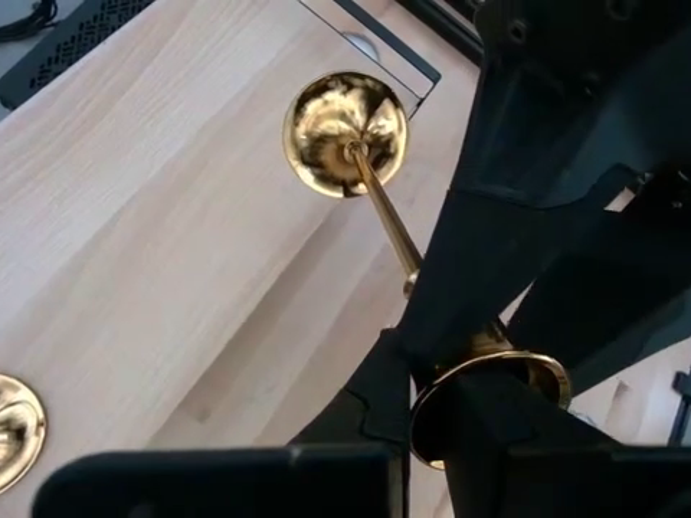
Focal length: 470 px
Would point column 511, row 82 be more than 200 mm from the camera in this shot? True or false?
False
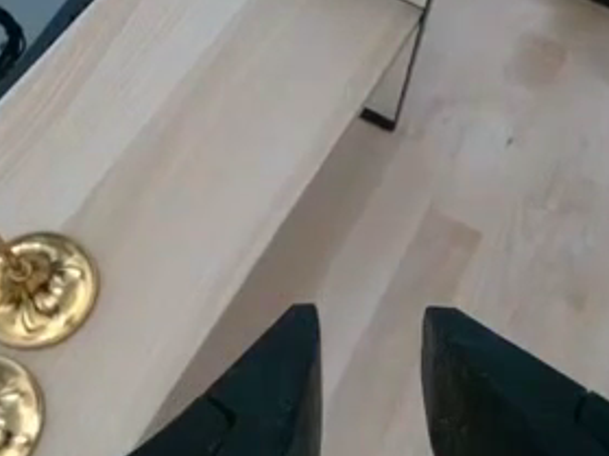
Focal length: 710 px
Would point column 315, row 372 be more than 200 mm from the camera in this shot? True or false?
False
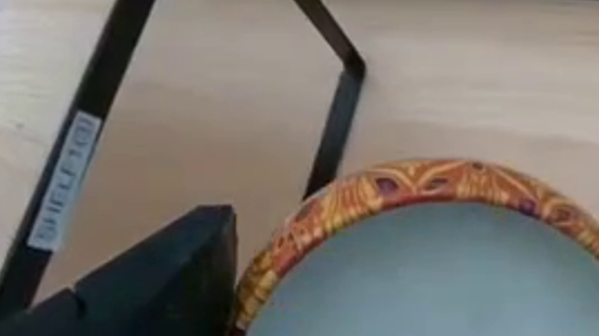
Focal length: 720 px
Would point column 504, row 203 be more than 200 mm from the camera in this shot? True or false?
False
